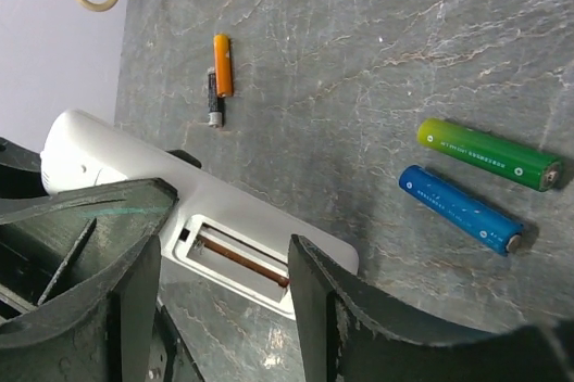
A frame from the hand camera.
What's the green battery located at (488, 154)'s width? roughly 0.4 in
Work out how long the green battery located at (488, 154) is. roughly 1.7 in
Please estimate how far the green battery located at (488, 154) lies from the blue battery located at (461, 208). roughly 0.7 in
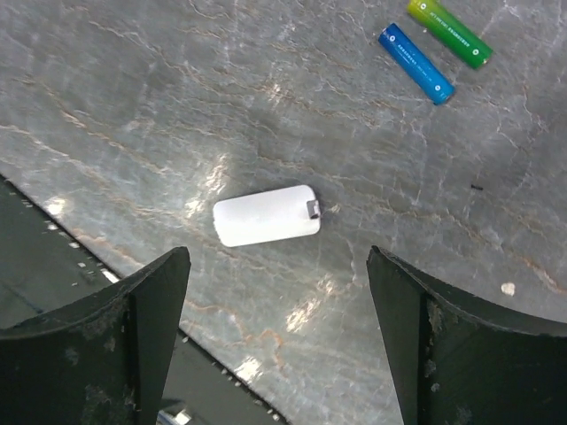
What's the small white battery cover's width? roughly 1.1 in
Please estimate how far the blue battery located at (416, 64) lies from the green battery located at (449, 34). roughly 0.7 in
